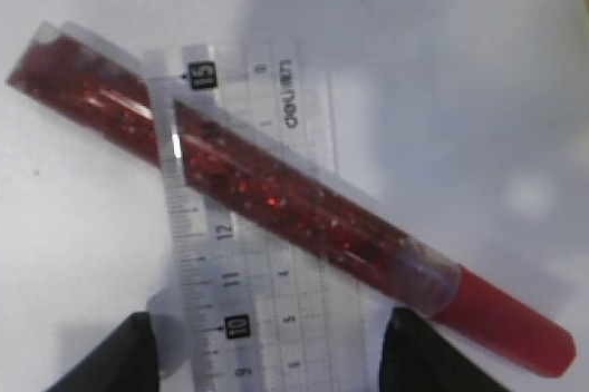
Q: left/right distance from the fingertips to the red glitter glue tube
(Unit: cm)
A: Close to 3.7cm left.
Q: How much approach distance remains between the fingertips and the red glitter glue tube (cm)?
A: Something like 0.5cm.
